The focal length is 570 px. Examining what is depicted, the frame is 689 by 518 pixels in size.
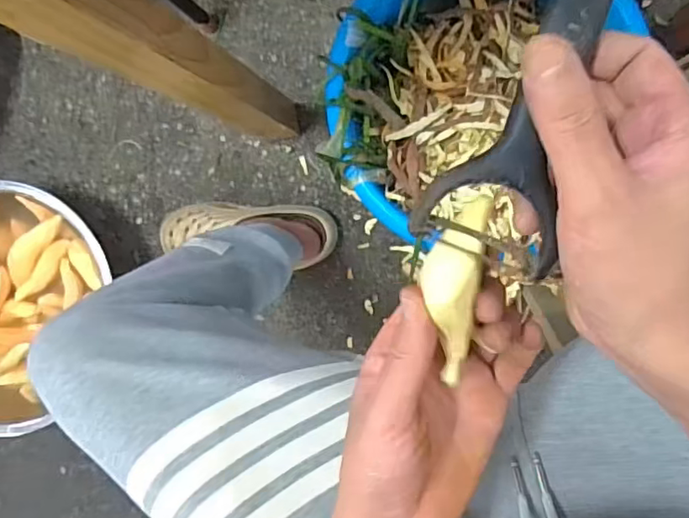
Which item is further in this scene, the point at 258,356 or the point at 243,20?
the point at 243,20

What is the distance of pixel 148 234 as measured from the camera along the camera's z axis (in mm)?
1018

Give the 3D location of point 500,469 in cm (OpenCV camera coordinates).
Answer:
(10.6, 14.3, 39.0)

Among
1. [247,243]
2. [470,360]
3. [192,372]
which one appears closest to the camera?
[470,360]

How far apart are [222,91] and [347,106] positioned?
139 millimetres

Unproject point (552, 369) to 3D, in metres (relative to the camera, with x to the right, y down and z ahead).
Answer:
(0.151, 0.080, 0.409)

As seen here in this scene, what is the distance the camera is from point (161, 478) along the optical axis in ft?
1.453

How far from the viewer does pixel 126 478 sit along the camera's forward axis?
1.484 feet

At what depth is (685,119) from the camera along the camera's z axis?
20.4cm

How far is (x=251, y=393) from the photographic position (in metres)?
0.440

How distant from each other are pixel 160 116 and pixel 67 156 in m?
0.187

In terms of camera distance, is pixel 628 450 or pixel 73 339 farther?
pixel 73 339

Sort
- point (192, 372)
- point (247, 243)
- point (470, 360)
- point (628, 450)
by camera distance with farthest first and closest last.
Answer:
point (247, 243), point (192, 372), point (628, 450), point (470, 360)

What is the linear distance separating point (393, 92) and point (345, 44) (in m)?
0.086

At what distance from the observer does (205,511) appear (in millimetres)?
426

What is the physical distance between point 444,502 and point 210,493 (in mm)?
198

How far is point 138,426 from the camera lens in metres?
0.447

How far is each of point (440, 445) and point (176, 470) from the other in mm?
230

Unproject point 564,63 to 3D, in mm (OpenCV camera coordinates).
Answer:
(80, -72, 201)

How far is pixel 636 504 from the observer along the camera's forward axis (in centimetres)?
36.1

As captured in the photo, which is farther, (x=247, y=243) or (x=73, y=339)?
(x=247, y=243)

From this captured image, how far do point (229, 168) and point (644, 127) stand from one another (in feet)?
2.729

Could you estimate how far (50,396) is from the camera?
47.7 cm
